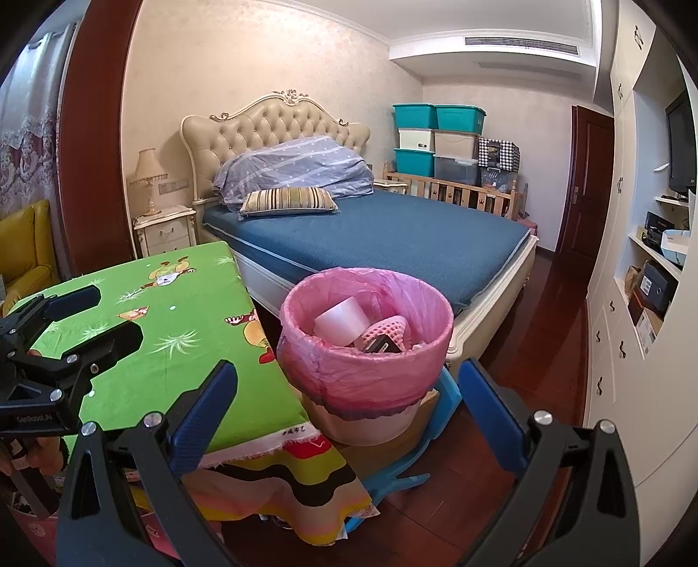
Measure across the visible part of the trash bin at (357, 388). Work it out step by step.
Real span: about 20.0 cm
Edge pixels: (281, 334), (439, 375)
Span in the image = sqrt((439 - 281)^2 + (375 - 334)^2) = 163 px
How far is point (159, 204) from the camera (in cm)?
166.7
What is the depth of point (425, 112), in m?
2.701
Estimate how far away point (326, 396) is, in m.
0.307
